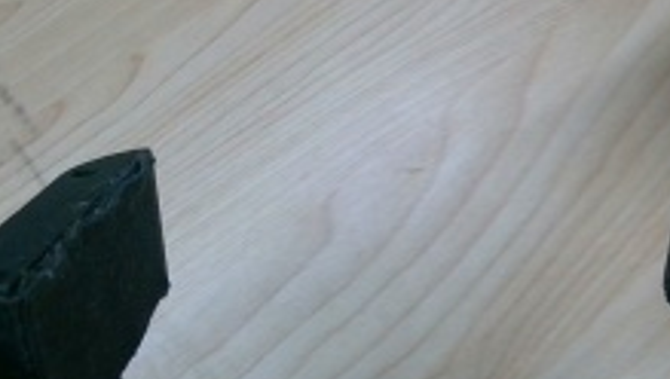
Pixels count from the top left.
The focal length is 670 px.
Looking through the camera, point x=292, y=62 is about 24.8 cm away.
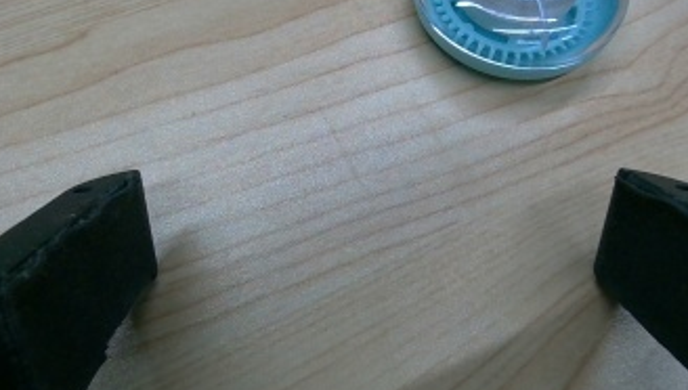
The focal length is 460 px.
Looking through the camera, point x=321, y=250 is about 9.6 cm away.
